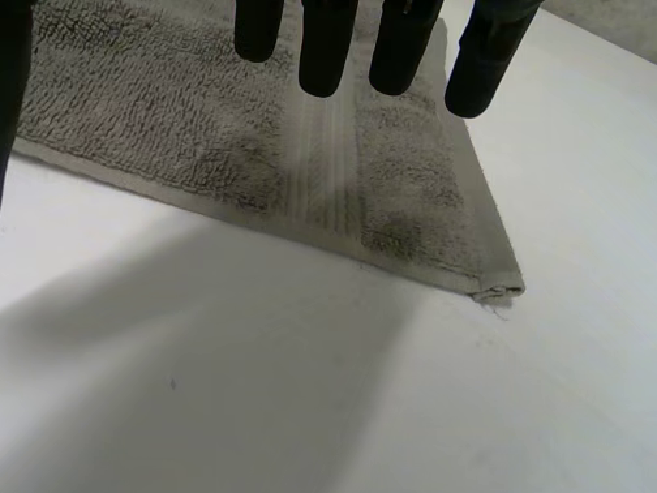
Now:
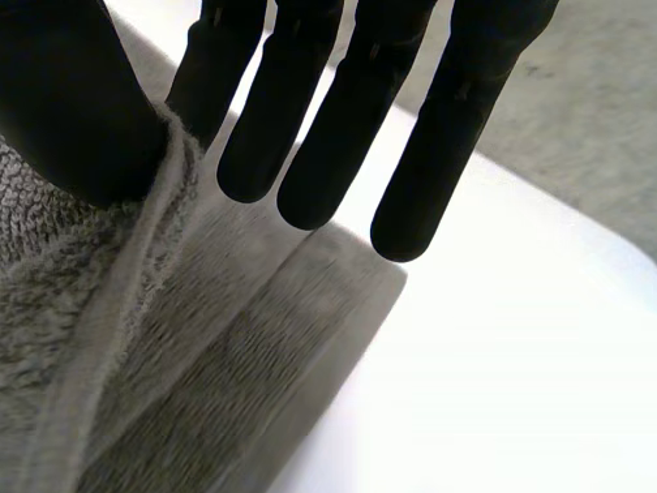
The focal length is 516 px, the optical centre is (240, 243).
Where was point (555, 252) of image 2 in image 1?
out of view
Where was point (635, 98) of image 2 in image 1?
out of view
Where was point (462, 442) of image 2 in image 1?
out of view
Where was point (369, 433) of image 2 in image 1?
out of view
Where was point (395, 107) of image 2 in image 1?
[648, 63]
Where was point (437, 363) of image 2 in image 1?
out of view
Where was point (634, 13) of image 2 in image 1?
out of view
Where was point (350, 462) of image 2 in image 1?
out of view
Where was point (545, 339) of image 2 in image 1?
out of view
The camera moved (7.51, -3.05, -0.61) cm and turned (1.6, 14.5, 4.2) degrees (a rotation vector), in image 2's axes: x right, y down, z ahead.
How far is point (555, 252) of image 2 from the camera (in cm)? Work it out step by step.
In image 1: out of view, so can't triangulate
Depth ≈ 48.3 cm
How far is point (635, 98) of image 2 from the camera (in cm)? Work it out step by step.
In image 1: out of view, so can't triangulate
Depth ≈ 53.8 cm
